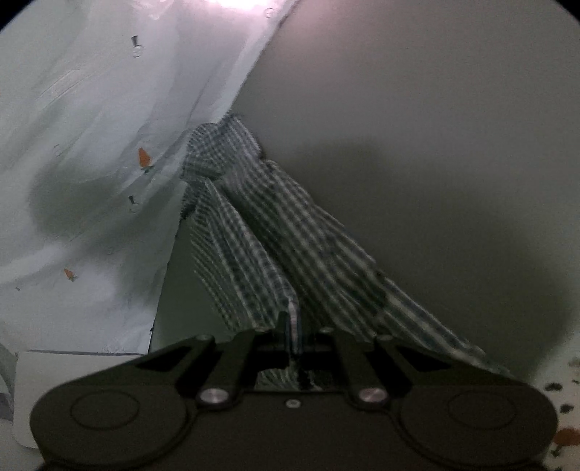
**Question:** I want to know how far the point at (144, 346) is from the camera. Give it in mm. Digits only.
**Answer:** 849

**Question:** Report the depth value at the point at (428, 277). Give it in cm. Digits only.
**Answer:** 16.1

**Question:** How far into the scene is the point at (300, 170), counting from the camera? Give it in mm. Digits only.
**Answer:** 297

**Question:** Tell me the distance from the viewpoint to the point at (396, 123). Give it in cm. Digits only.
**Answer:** 19.9

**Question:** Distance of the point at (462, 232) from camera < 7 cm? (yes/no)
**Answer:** no

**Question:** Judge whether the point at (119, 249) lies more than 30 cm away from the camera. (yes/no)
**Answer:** yes

